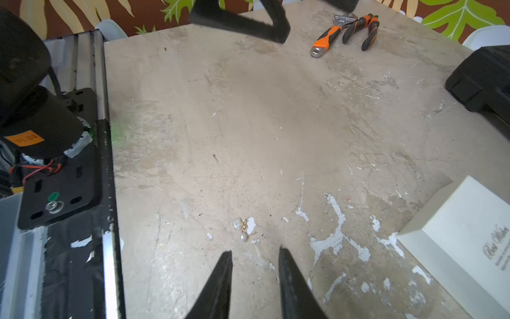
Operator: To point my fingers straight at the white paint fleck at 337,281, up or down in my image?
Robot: Shift down, then it points at the white paint fleck at 337,281.
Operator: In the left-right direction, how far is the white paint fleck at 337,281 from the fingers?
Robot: It comes to 3.1 inches right.
